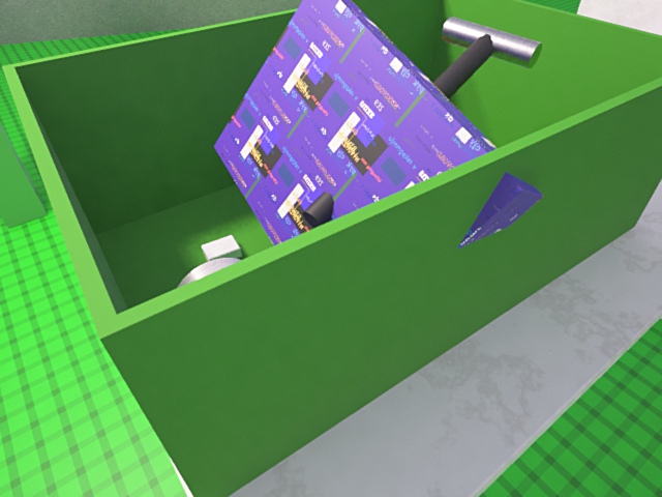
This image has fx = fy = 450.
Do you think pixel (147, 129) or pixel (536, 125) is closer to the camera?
pixel (147, 129)

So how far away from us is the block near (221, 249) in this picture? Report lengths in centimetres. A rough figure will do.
54

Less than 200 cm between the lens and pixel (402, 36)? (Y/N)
Y

